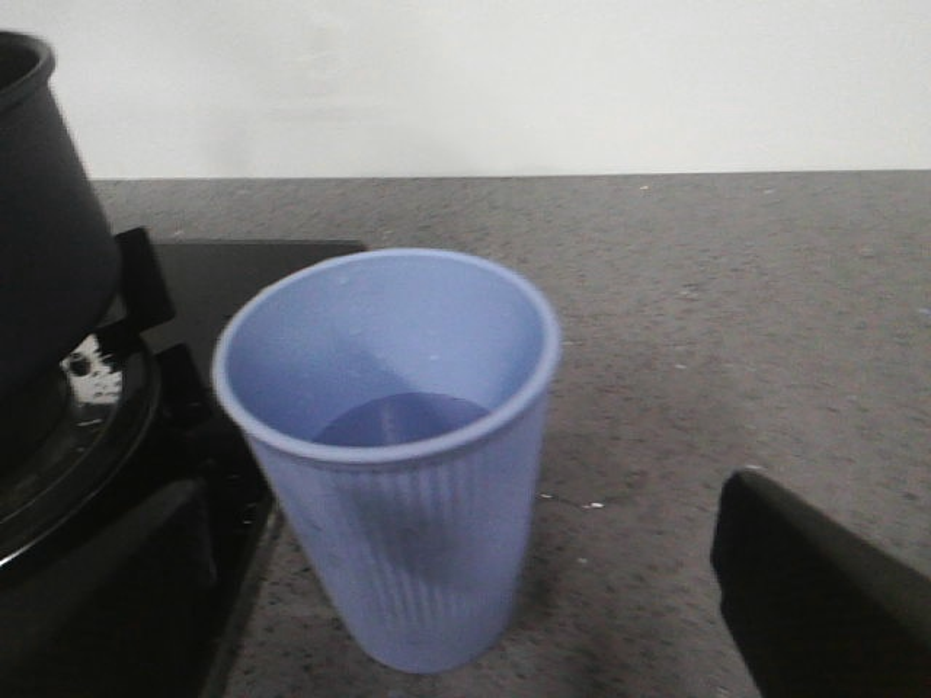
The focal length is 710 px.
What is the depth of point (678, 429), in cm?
28.9
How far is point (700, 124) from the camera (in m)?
0.48
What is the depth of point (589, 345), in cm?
33.7
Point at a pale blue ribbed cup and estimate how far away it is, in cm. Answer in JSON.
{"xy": [412, 530], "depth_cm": 16.0}
